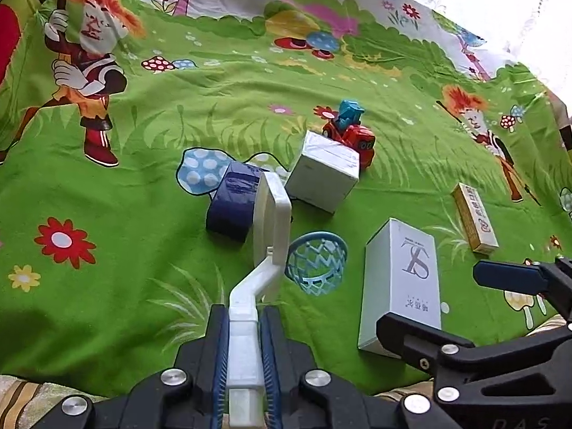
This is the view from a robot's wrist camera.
In a left-to-right mirrored copy of this picture, which half holds the part of the green cartoon cloth @ 69,260: right or left? Answer: Right.
Which way, left or right, should you tell someone standing behind the camera and facing the same way to turn so the green cartoon cloth @ 69,260 is straight ahead? Answer: Left.
